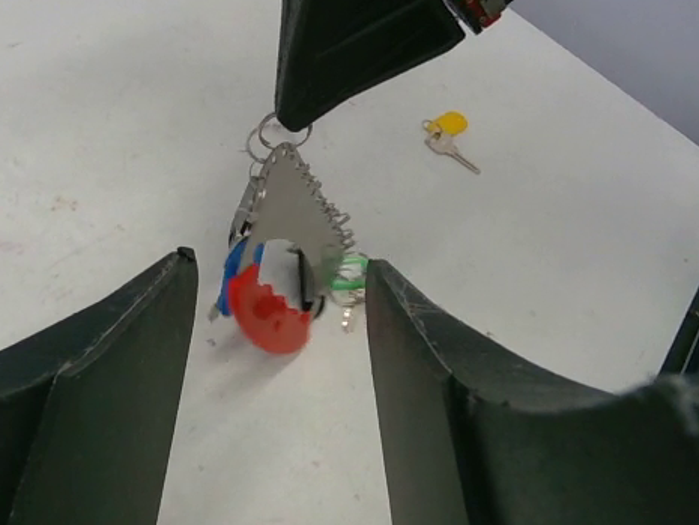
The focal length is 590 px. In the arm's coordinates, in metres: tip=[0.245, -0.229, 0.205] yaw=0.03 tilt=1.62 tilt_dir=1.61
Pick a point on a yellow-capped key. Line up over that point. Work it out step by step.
Yellow-capped key: at (453, 122)
Spot straight below the gripper: (170, 486)
Gap right in the image ≈ 0.202 m
Gap up in the image ≈ 0.323 m
Image right, in the arm's axes = (cos(yaw), sin(yaw)) = (cos(0.03), sin(0.03)) = (1.000, 0.030)
Image up, in the arm's axes = (-sin(yaw), cos(yaw)) = (-0.030, 1.000)
Move = gap right × image right + gap up × image up = 0.202 × (1.000, 0.030) + 0.323 × (-0.030, 1.000) = (0.192, 0.329) m
New position = tip + move = (0.245, -0.229) + (0.192, 0.329) = (0.437, 0.100) m
Length of the move = √(0.192² + 0.329²) = 0.381 m
Already lined up (within 0.02 m)? 0.381 ≥ 0.02, so no
